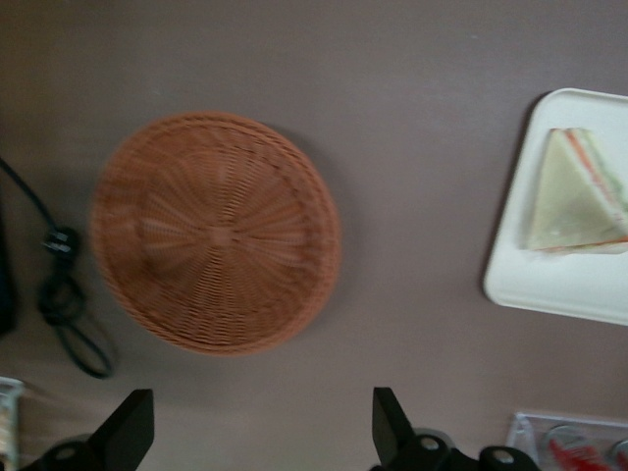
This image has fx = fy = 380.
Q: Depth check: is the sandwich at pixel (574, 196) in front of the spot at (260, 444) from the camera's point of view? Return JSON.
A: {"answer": true}
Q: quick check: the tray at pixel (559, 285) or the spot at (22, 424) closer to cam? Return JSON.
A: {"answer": "tray at pixel (559, 285)"}
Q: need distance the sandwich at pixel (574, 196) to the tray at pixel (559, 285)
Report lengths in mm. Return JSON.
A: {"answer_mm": 114}
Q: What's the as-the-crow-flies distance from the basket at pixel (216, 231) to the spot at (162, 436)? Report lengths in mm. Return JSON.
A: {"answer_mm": 346}
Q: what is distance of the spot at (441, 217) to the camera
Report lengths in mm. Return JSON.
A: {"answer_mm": 474}
